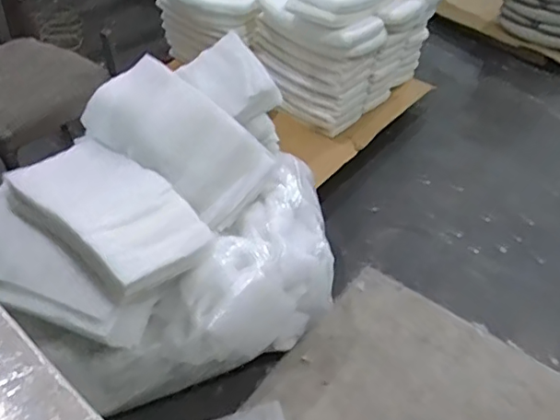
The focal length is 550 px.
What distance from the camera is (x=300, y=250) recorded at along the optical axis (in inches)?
57.87

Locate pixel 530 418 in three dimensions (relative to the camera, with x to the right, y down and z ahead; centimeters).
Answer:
(66.5, 55.3, 145.7)

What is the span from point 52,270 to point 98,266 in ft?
0.515

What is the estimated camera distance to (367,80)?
2018 mm

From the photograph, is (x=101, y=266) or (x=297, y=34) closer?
(x=101, y=266)

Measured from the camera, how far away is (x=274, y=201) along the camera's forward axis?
1.466 m

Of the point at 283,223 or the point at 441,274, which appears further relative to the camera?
the point at 441,274

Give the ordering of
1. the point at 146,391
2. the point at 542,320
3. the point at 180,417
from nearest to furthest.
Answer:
1. the point at 146,391
2. the point at 180,417
3. the point at 542,320

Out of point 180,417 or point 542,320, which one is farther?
point 542,320

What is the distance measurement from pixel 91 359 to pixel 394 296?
91.5 centimetres

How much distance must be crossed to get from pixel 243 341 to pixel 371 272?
558 mm

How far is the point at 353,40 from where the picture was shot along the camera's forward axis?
1.841 metres

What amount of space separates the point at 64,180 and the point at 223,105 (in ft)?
1.451

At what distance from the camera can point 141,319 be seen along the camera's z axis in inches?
49.69

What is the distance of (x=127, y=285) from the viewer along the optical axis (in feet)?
3.679

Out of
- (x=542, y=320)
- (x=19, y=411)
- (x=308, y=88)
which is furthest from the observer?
(x=308, y=88)

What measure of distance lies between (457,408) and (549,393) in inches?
10.18

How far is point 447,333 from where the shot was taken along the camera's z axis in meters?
1.618

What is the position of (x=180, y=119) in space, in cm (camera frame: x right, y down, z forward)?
(-25.9, -23.7, 143.7)

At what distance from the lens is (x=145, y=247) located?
1.195m

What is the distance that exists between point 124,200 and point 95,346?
0.337 metres

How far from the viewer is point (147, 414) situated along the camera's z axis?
143.6 cm

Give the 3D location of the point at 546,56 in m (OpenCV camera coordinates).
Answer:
(1.262, -0.726, 2.603)
